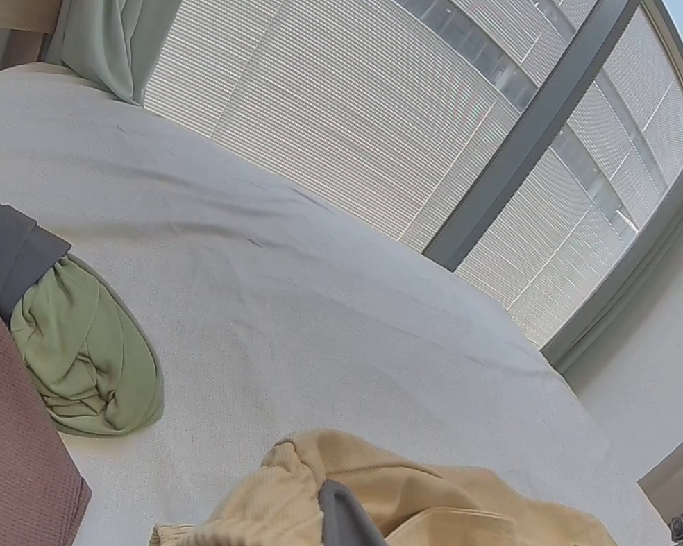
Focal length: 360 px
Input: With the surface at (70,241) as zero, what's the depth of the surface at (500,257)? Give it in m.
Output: 1.30 metres.
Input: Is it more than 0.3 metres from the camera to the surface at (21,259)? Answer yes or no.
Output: No.
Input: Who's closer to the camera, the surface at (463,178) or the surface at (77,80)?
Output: The surface at (77,80).
